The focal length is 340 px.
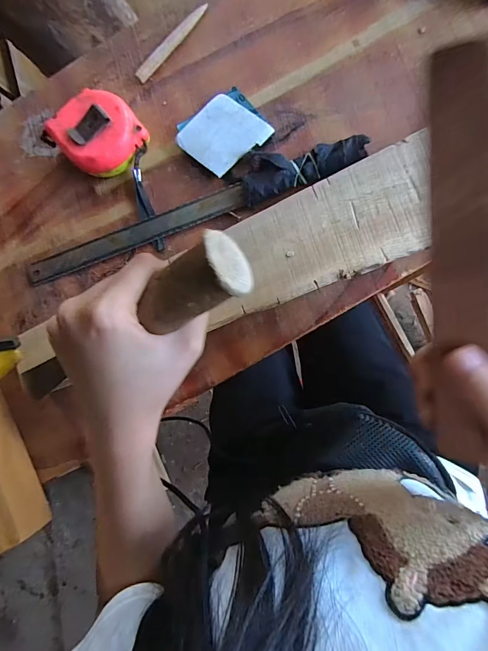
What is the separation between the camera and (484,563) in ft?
0.600

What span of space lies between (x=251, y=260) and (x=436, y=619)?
0.237m

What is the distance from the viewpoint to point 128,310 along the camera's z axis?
18.3 centimetres

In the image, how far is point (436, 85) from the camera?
0.148 m

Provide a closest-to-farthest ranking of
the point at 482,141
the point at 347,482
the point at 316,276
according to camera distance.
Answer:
1. the point at 482,141
2. the point at 316,276
3. the point at 347,482

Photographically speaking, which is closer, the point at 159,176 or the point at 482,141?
the point at 482,141

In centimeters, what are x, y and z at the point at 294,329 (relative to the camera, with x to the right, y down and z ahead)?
(4.1, 0.3, 28.0)

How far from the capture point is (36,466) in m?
0.298

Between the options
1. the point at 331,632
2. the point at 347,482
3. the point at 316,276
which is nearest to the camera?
the point at 331,632

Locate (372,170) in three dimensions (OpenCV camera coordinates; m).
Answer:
(0.098, -0.118, 0.261)

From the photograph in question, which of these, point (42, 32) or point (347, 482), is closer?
point (347, 482)

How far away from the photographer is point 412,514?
0.738 ft

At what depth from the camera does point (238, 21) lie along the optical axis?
308 mm

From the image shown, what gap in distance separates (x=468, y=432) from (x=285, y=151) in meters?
0.246

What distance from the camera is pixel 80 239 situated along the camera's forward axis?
306 millimetres

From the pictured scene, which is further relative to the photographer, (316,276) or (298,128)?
(298,128)

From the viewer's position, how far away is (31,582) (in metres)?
1.196

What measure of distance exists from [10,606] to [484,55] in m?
1.767

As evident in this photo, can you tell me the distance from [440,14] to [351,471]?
40.1cm

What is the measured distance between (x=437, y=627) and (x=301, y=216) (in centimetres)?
25.6

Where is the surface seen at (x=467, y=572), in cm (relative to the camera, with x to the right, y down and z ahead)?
(11.8, 13.0, 18.1)

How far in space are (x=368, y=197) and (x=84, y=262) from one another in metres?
0.243

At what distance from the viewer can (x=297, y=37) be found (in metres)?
0.301
